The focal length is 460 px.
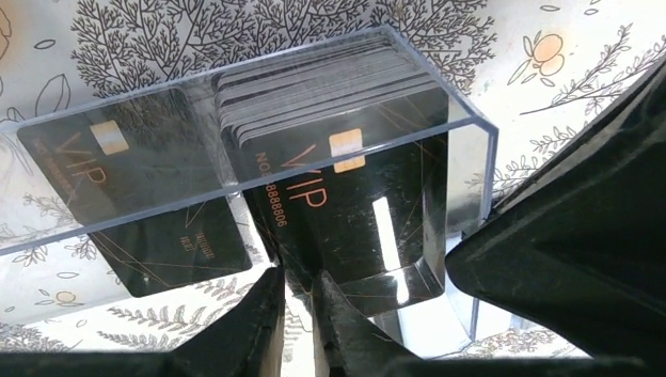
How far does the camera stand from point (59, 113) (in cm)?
13.9

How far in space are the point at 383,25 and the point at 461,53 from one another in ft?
0.10

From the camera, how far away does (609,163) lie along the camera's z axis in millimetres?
73

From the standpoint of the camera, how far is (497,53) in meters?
0.16

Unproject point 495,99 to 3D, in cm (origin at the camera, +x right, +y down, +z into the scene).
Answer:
(5.9, -3.2, 17.3)

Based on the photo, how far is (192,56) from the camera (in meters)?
0.14

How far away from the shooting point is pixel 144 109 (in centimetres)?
13.8

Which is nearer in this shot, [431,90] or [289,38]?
[431,90]

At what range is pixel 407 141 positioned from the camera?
0.12 metres

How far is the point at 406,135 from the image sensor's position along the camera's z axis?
4.52 inches

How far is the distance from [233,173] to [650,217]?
0.291 feet

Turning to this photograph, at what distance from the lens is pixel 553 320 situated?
109 millimetres

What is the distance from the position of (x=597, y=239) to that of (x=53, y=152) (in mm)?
149

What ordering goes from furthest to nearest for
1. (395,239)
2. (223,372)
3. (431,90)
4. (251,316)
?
(395,239)
(431,90)
(251,316)
(223,372)

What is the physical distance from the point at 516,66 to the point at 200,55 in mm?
107

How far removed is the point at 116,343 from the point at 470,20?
0.682 feet

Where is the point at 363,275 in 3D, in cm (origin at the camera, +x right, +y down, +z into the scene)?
(1.0, 2.8, 14.9)

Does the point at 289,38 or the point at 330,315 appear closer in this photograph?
the point at 330,315

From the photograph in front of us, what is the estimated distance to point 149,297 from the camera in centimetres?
20.0

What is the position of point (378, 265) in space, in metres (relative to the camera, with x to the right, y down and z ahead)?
(0.014, 0.025, 0.147)

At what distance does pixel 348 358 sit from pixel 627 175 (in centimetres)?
5.4

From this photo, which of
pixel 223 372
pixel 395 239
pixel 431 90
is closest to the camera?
pixel 223 372

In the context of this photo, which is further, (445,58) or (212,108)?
(445,58)
